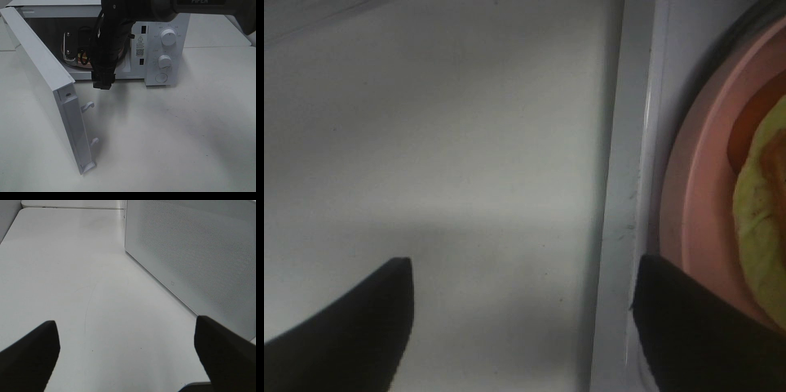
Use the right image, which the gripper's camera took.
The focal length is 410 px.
- closest to claw, the sandwich located at [763, 221] or the pink plate located at [696, 212]: The pink plate
